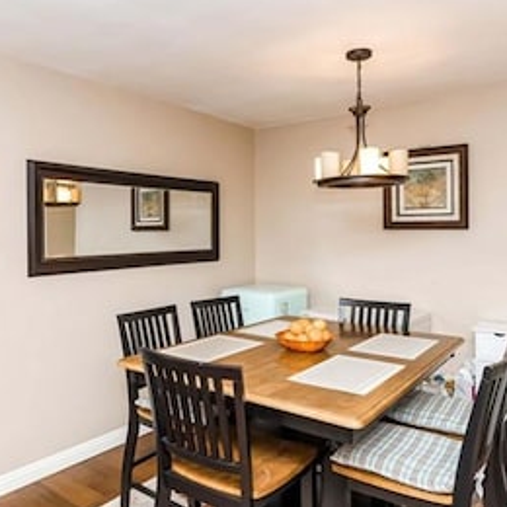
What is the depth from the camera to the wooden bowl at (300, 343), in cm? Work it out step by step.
Edges: (277, 337), (329, 344)
Physical size across the line of sight ≈ 24.9 cm
Size in the image = √((329 − 277)² + (344 − 337)²) = 52 px
Focal length ≈ 510 px
Depth = focal length × physical size / size in the image = 510 × 24.9 / 52 = 244.2 cm
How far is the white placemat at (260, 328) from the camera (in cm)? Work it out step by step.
Edges: (236, 333), (290, 322)
Physical size across the line of sight ≈ 32.7 cm
Size in the image = √((290 − 236)² + (333 − 322)²) = 55 px
Depth = focal length × physical size / size in the image = 510 × 32.7 / 55 = 303.2 cm
